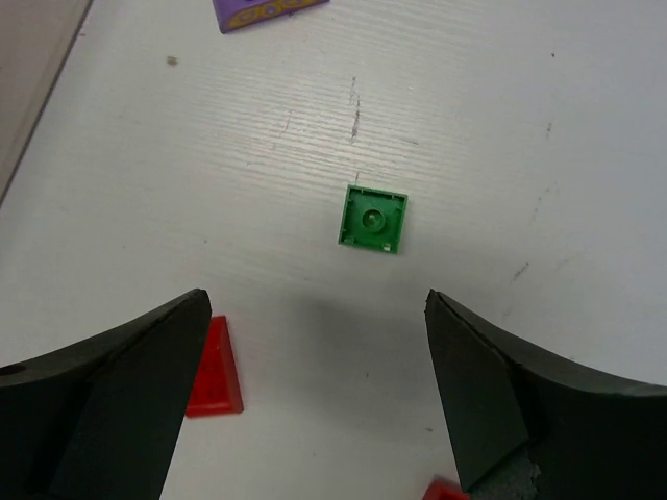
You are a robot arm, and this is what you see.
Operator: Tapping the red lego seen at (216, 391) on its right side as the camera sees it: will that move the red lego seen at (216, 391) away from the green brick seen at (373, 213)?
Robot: yes
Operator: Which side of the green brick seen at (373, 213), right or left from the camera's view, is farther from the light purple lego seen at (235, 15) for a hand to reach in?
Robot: right
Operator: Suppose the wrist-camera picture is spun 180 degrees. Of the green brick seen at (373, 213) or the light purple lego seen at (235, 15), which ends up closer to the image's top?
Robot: the green brick
